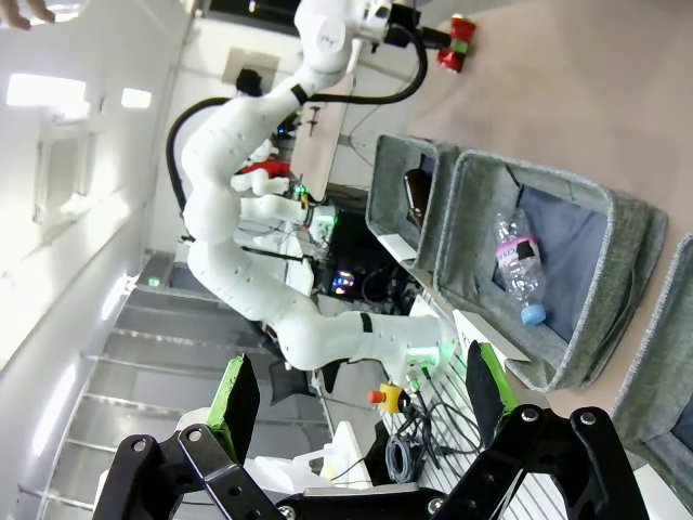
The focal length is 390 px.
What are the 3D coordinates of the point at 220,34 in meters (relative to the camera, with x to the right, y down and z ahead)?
(-1.707, -3.151, 4.494)

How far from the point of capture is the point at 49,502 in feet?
6.79

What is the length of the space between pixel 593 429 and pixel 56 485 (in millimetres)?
3702

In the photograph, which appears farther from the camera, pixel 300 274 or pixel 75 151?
pixel 75 151

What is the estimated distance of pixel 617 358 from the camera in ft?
1.17

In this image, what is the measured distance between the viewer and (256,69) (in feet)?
15.49

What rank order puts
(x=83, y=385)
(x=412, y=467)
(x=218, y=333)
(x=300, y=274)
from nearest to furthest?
(x=412, y=467), (x=300, y=274), (x=83, y=385), (x=218, y=333)

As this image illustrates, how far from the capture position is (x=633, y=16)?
1.096ft

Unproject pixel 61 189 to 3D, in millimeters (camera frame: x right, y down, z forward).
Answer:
(-2372, -650, 2624)

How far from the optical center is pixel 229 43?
4.56m

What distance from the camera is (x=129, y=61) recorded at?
3264mm

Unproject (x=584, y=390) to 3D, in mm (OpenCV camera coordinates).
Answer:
(281, 146, 392)

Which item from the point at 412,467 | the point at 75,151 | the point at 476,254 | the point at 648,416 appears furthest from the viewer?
the point at 75,151

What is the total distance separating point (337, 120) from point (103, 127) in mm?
2758

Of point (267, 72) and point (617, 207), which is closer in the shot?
point (617, 207)

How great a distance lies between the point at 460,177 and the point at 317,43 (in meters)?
0.39

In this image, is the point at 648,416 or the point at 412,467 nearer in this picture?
the point at 648,416

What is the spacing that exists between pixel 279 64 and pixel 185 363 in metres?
3.94

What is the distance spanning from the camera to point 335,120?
5.896ft

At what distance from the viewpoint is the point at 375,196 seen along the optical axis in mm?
883

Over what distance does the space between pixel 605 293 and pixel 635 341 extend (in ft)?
0.29

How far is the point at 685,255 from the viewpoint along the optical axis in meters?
0.22

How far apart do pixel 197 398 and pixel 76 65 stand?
3.31 m
